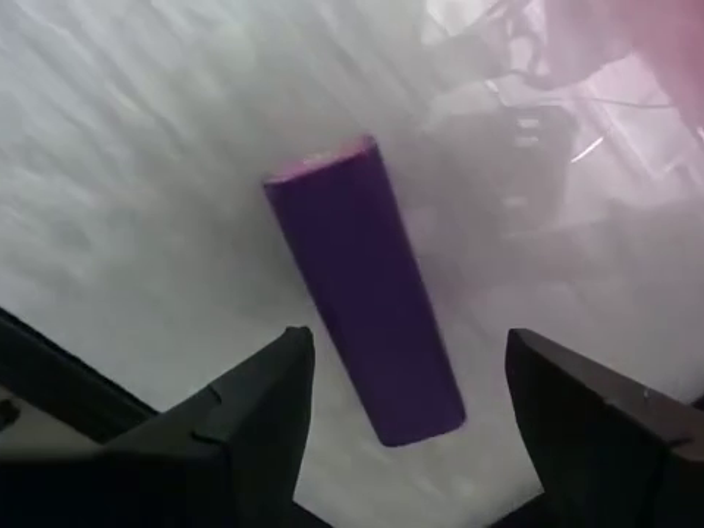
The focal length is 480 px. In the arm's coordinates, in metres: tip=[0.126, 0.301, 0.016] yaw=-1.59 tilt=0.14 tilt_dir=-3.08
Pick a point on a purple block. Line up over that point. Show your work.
Purple block: pixel (367, 294)
Spot straight below the gripper: (415, 334)
Offset right in the image ≈ -0.011 m
Offset up in the image ≈ 0.012 m
Image right, in the arm's axes = (cos(yaw), sin(yaw)) = (cos(-1.59), sin(-1.59)) = (-0.019, -1.000)
Image up, in the arm's axes = (-sin(yaw), cos(yaw)) = (1.000, -0.019)
Move = offset right * image right + offset up * image up = -0.011 * (-0.019, -1.000) + 0.012 * (1.000, -0.019) = (0.012, 0.011) m
New position = tip + move = (0.126, 0.301) + (0.012, 0.011) = (0.138, 0.312) m
Distance to move = sqrt(0.012^2 + 0.011^2) = 0.016 m
Already lined up (within 0.02 m)? 0.016 < 0.02, so yes
